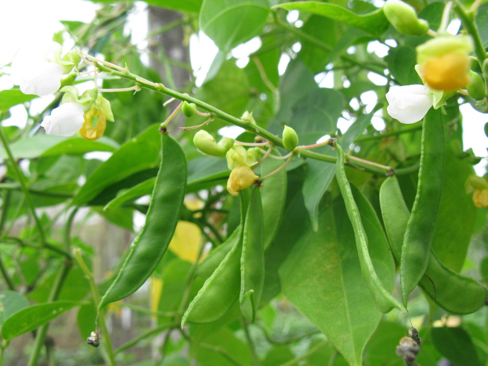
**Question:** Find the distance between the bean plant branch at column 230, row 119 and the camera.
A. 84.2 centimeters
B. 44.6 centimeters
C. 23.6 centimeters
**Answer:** C. 23.6 centimeters

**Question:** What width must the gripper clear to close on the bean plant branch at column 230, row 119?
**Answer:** 0.3 centimeters

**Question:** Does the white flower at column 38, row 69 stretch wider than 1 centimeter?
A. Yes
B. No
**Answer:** A. Yes

